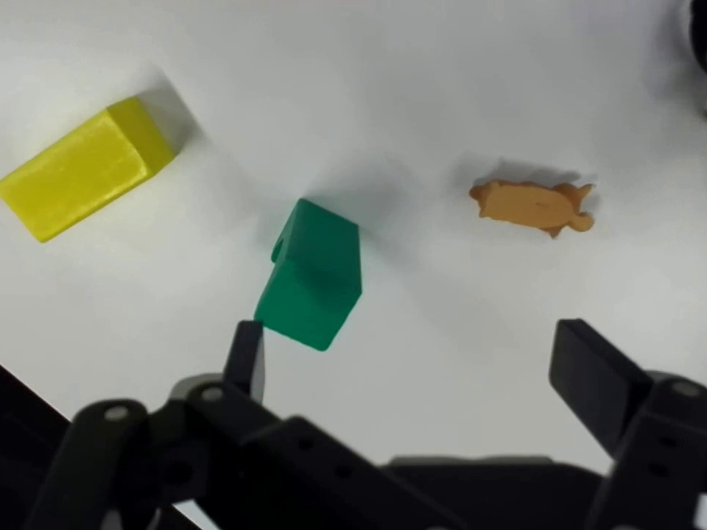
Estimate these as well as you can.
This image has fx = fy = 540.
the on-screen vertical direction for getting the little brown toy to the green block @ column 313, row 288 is down
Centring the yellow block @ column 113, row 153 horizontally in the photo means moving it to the right.
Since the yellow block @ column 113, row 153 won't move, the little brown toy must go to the left in the image to meet it.
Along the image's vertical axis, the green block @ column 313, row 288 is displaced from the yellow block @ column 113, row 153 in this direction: down.
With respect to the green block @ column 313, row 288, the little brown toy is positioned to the right in the frame.
